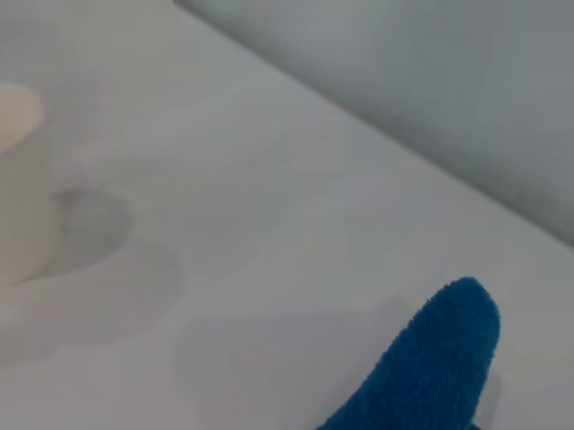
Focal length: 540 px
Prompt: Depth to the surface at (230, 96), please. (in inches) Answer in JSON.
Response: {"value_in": 18.7}

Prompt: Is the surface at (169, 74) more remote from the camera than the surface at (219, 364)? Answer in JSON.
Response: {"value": true}

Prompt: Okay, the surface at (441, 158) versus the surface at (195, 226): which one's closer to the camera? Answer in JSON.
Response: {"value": "surface at (195, 226)"}

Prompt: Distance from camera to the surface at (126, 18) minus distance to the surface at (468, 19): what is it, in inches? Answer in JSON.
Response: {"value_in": 8.6}

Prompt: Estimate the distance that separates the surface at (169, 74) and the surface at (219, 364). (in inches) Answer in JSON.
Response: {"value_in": 11.9}

